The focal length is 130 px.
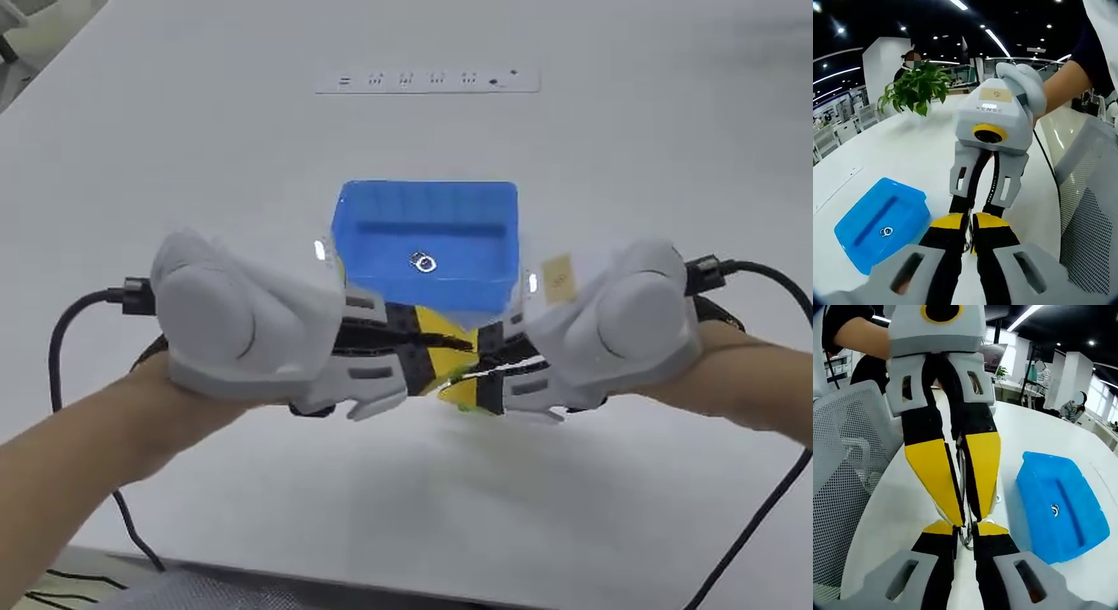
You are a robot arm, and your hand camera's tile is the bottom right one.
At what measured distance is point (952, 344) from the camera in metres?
0.080

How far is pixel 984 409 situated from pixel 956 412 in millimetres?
17

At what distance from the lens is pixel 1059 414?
171.6cm

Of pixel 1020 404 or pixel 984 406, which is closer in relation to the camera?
pixel 984 406

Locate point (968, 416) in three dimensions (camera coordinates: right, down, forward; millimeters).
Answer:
(2, -24, 76)

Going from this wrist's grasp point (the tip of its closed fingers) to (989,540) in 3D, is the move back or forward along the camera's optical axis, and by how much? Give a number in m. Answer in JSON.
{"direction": "back", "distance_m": 0.052}

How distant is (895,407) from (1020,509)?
193 mm

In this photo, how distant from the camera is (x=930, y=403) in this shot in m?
0.073

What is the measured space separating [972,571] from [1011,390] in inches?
88.60

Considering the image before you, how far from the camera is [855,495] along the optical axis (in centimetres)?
16.3

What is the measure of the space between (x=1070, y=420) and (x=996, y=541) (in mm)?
2315

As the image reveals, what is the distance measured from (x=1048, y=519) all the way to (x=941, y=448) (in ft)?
0.443

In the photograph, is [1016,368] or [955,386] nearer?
[955,386]

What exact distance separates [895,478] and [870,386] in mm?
187

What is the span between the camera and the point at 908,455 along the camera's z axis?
0.061 m

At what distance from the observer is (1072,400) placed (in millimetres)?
1501

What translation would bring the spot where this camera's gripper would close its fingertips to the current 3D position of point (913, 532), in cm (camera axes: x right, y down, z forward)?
(-6.7, 2.4, 0.7)

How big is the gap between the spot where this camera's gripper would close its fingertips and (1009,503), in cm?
8.2

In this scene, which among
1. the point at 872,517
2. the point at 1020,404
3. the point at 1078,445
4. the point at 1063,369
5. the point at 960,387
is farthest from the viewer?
the point at 1063,369

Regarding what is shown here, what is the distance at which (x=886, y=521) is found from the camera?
13.3cm

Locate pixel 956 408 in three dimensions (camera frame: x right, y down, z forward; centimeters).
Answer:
(-0.6, -3.0, 7.7)

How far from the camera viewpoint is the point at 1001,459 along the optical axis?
264 millimetres

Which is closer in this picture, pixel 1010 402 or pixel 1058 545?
pixel 1058 545

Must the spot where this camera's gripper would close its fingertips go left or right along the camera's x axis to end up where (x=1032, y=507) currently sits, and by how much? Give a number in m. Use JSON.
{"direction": "right", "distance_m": 0.083}

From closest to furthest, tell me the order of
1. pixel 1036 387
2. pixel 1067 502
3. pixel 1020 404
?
pixel 1067 502 < pixel 1036 387 < pixel 1020 404

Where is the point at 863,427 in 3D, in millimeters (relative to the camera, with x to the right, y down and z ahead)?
(-192, -58, 196)

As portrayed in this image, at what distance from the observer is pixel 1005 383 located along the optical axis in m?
2.159
